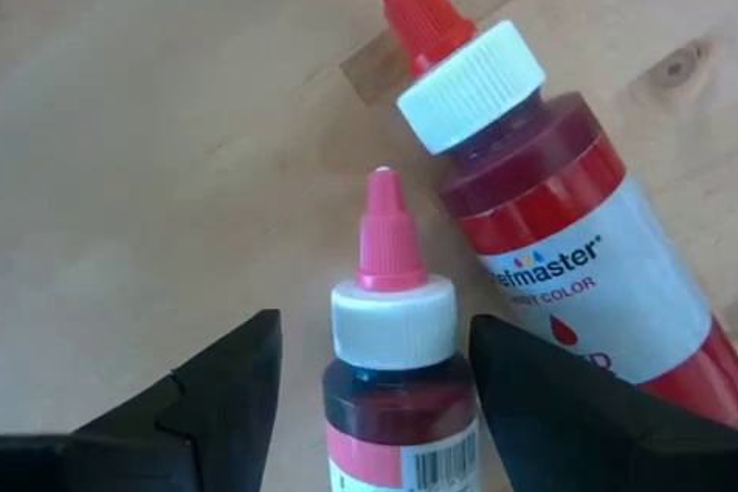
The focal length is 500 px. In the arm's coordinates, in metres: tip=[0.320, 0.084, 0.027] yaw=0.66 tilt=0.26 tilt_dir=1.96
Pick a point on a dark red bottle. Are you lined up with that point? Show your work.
Dark red bottle: pixel (400, 408)
Going straight down, the gripper lands at: (378, 332)
Offset right in the image ≈ 0.002 m
Offset up in the image ≈ -0.012 m
Image right, in the arm's axes = (cos(yaw), sin(yaw)) = (cos(0.66), sin(0.66)) = (0.790, 0.613)
Image up, in the arm's axes = (-sin(yaw), cos(yaw)) = (-0.613, 0.790)
Move = offset right * image right + offset up * image up = 0.002 * (0.790, 0.613) + (-0.012) * (-0.613, 0.790) = (0.009, -0.008) m
Target = tip + move = (0.320, 0.084) + (0.009, -0.008) = (0.329, 0.076) m
Distance to move = sqrt(0.009^2 + (-0.008)^2) = 0.012 m
Lined up (within 0.02 m)? 0.012 < 0.02, so yes
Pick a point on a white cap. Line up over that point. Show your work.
White cap: pixel (490, 75)
Going straight down, the gripper lands at: (378, 332)
Offset right in the image ≈ 0.018 m
Offset up in the image ≈ 0.052 m
Image right, in the arm's axes = (cos(yaw), sin(yaw)) = (cos(0.66), sin(0.66)) = (0.790, 0.613)
Image up, in the arm's axes = (-sin(yaw), cos(yaw)) = (-0.613, 0.790)
Move = offset right * image right + offset up * image up = 0.018 * (0.790, 0.613) + 0.052 * (-0.613, 0.790) = (-0.018, 0.052) m
Target = tip + move = (0.320, 0.084) + (-0.018, 0.052) = (0.302, 0.136) m
Distance to move = sqrt((-0.018)^2 + 0.052^2) = 0.055 m
Lined up before the move (within 0.02 m)? 0.055 >= 0.02, so no
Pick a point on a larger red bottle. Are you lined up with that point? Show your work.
Larger red bottle: pixel (546, 202)
Going straight down, the gripper lands at: (378, 332)
Offset right in the image ≈ 0.028 m
Offset up in the image ≈ 0.029 m
Image right, in the arm's axes = (cos(yaw), sin(yaw)) = (cos(0.66), sin(0.66)) = (0.790, 0.613)
Image up, in the arm's axes = (-sin(yaw), cos(yaw)) = (-0.613, 0.790)
Move = offset right * image right + offset up * image up = 0.028 * (0.790, 0.613) + 0.029 * (-0.613, 0.790) = (0.004, 0.040) m
Target = tip + move = (0.320, 0.084) + (0.004, 0.040) = (0.324, 0.124) m
Distance to move = sqrt(0.004^2 + 0.040^2) = 0.040 m
Lined up (within 0.02 m)? 0.040 >= 0.02, so no
